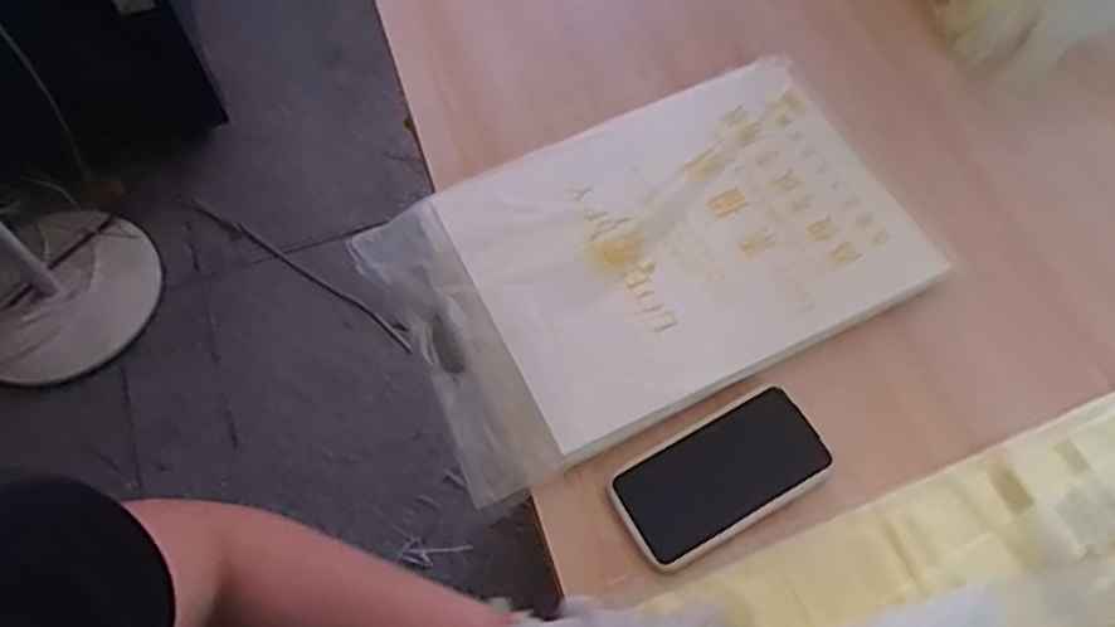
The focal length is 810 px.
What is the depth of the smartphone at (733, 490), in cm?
62.2
